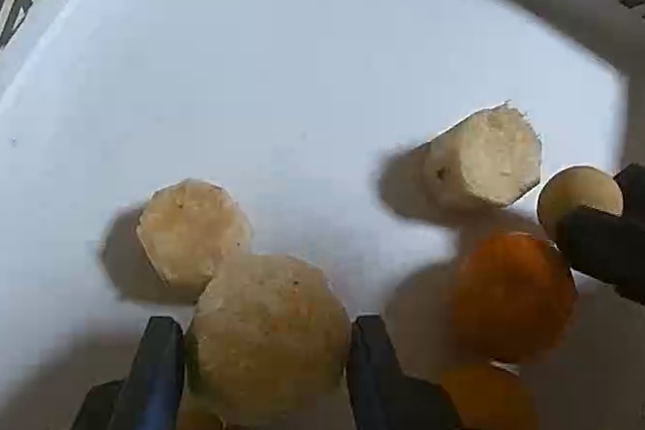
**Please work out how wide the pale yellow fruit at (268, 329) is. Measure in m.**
Approximately 0.030 m

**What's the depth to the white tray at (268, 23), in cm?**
Approximately 19.2 cm

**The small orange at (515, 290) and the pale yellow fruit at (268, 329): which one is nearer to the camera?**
The pale yellow fruit

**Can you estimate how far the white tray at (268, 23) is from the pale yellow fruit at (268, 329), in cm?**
Approximately 11.5 cm

